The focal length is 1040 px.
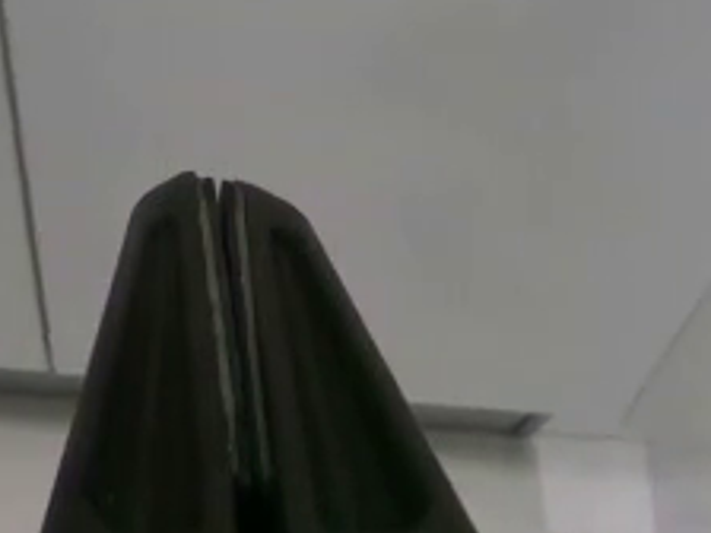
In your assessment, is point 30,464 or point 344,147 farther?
point 30,464

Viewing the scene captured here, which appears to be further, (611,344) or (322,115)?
(611,344)

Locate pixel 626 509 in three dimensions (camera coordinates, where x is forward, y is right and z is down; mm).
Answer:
(828, 194, 180)

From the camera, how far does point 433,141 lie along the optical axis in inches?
21.33

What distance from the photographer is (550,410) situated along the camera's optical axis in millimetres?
748

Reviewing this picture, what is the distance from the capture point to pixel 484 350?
2.253 feet

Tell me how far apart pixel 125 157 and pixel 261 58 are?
9.8 centimetres

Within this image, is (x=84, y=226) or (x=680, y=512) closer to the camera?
(x=84, y=226)

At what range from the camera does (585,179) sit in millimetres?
568

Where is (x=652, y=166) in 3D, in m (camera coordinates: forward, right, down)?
(0.564, 0.145, -0.050)

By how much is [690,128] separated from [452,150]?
11.2cm

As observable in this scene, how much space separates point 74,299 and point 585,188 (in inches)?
11.99

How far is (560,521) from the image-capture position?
32.01 inches

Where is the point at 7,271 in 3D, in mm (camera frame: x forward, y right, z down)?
(617, -215, 4)

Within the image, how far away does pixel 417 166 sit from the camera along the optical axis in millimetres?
555

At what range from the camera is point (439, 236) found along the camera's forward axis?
59.9 centimetres

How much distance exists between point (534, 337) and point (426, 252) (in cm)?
11.2

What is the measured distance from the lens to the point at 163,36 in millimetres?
477

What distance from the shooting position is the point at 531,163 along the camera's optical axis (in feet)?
1.829

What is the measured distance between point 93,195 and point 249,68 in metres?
0.126

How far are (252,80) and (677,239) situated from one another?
0.848 feet
